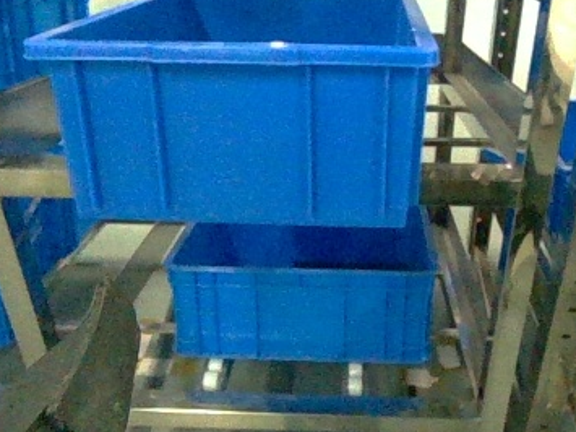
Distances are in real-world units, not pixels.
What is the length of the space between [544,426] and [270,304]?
0.464 meters

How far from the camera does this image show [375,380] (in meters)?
1.346

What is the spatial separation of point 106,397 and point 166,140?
19.86 inches

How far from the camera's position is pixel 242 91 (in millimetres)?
548

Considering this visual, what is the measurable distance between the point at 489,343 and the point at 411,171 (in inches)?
16.97

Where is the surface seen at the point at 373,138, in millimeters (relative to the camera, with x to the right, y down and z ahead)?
(74, -66, 556)

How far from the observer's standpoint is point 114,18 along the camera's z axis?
2.397 ft

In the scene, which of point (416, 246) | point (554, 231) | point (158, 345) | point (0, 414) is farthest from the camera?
point (158, 345)

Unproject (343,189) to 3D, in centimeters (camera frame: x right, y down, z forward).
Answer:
(4.9, -2.4, 58.2)

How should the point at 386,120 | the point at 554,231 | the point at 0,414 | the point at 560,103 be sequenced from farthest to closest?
the point at 554,231 > the point at 560,103 > the point at 386,120 > the point at 0,414

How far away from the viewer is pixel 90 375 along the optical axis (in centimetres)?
9.0

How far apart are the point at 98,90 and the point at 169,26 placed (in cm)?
35.3

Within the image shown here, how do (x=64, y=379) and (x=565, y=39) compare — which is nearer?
(x=64, y=379)

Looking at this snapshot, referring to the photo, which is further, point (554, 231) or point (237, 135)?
point (554, 231)

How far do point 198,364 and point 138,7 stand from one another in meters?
0.819

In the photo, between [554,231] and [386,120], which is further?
[554,231]

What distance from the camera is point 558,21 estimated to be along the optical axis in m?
0.628

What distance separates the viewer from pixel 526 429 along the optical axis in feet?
3.327

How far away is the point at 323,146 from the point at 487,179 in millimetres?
269

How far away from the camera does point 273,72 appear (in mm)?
535

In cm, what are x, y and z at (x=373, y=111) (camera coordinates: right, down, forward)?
(7.2, -8.8, 54.4)

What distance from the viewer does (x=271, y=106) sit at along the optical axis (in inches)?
21.71

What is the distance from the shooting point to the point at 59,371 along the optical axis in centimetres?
8.6
